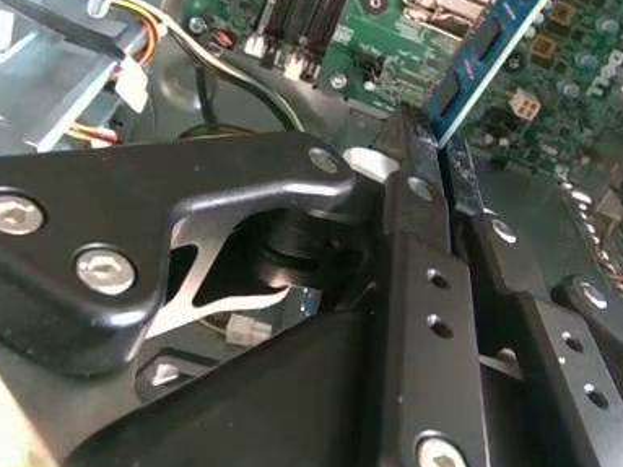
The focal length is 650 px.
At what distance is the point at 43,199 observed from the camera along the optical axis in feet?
0.268

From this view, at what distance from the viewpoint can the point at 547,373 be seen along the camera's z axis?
86 millimetres

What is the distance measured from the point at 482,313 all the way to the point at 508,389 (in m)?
0.021

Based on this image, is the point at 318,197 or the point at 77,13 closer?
the point at 318,197

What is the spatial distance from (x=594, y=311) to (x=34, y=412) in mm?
89

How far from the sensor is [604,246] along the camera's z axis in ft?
1.036

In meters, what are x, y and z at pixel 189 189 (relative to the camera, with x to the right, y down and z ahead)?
(-0.017, -0.006, 0.095)

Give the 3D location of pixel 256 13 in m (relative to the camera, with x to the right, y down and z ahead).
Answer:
(-0.026, -0.104, 0.302)

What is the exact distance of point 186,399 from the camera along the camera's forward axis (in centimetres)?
7.1

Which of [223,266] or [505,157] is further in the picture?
[505,157]

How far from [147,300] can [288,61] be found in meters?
0.240

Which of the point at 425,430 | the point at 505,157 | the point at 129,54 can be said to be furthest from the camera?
the point at 505,157

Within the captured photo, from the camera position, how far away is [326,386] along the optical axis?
0.079 meters

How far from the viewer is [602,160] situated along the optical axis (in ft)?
1.089

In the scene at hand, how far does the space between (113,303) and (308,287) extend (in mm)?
49

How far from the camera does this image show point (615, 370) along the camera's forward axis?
0.344 ft

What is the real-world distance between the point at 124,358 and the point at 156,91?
0.282 m

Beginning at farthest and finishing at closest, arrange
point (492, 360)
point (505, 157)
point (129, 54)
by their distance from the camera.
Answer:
1. point (505, 157)
2. point (129, 54)
3. point (492, 360)

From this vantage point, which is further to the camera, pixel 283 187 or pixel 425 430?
pixel 283 187

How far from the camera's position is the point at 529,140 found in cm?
33.2

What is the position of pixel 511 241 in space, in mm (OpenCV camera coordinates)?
(39, 2, 123)

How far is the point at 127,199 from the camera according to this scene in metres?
0.088

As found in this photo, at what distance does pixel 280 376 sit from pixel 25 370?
0.028 metres
